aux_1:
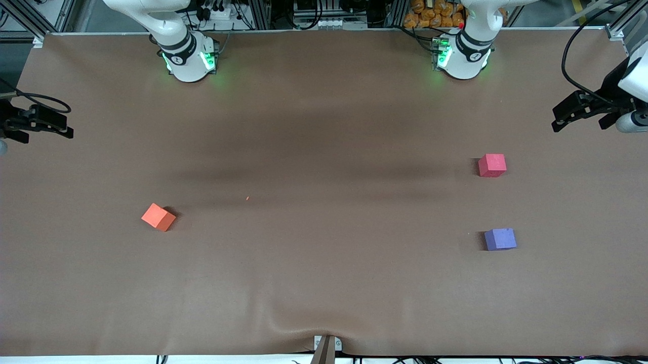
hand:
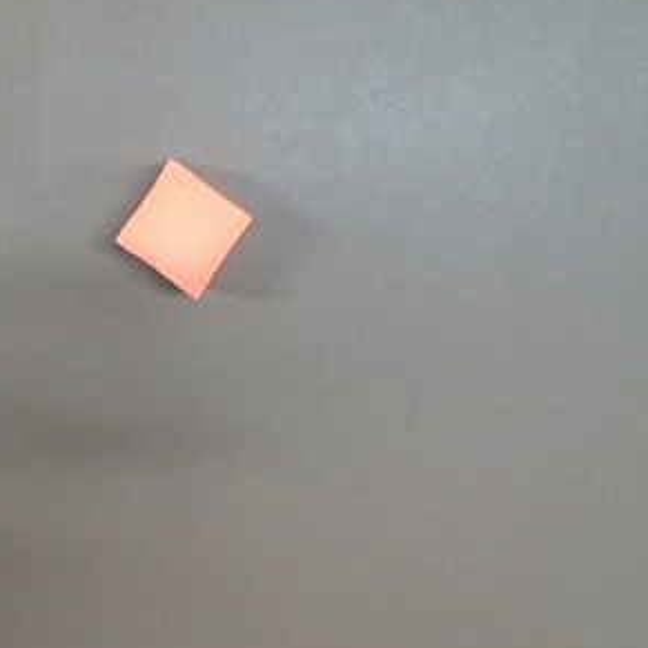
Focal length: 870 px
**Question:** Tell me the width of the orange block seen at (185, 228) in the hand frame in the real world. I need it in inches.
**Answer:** roughly 2.5 inches

